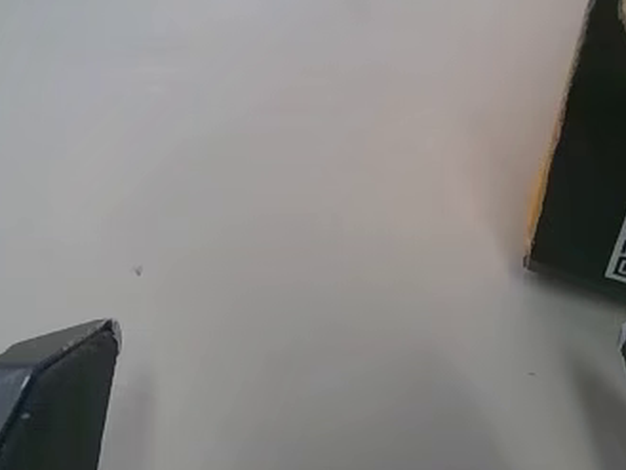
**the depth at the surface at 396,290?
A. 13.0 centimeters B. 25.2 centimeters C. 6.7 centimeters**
A

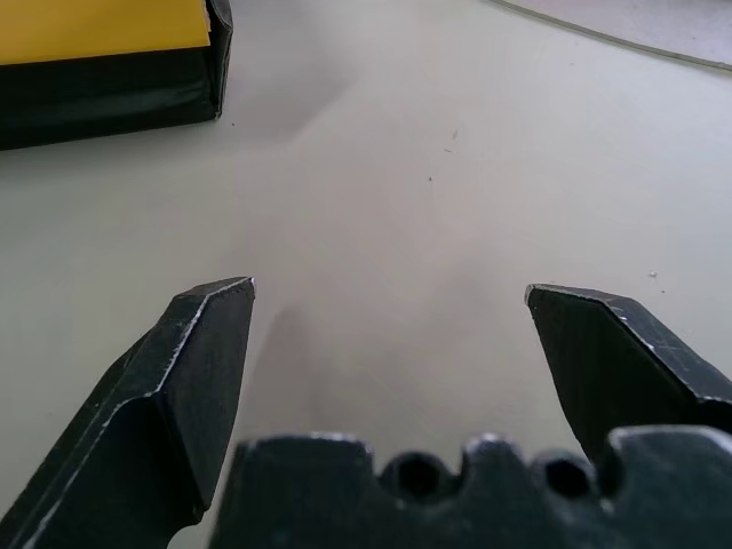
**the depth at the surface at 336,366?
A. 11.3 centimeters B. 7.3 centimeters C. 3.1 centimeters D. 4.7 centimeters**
A

